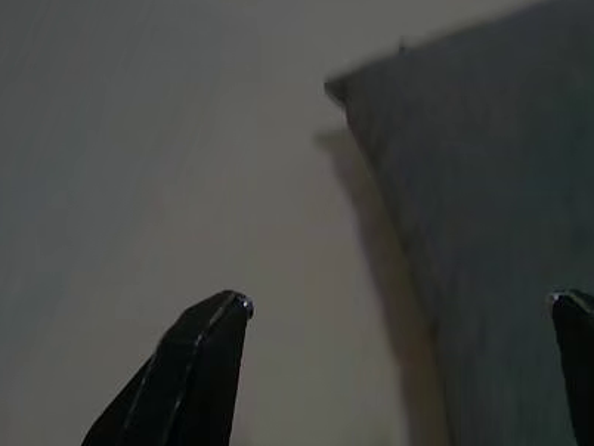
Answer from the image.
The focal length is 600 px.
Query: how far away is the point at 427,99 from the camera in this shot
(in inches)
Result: around 11.6 inches
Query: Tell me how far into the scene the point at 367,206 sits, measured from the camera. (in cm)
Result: around 37.2 centimetres
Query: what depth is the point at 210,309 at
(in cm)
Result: around 10.2 centimetres
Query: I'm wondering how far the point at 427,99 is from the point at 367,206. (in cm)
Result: around 9.5 centimetres
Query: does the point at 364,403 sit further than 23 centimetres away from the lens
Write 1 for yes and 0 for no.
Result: 1
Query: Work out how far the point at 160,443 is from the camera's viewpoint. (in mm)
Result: around 72 millimetres
